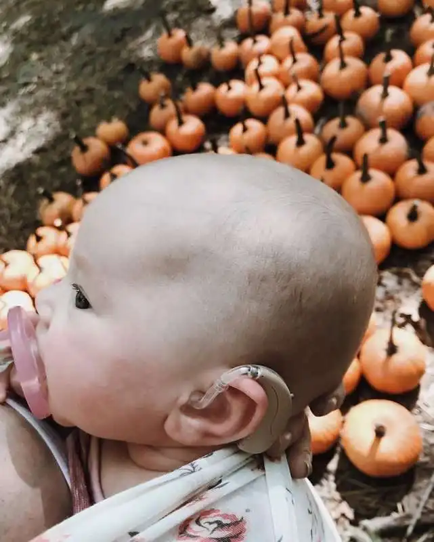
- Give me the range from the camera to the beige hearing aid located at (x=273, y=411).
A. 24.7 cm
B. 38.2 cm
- B
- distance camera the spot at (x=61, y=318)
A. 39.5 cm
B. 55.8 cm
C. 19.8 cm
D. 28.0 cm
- A
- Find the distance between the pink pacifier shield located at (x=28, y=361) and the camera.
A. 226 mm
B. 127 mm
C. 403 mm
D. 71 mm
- C
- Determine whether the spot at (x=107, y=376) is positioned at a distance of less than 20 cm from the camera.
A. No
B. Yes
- A
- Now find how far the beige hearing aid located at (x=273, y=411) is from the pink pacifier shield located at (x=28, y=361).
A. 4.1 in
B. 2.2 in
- A
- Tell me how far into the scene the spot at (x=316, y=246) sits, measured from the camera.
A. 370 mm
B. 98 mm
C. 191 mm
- A
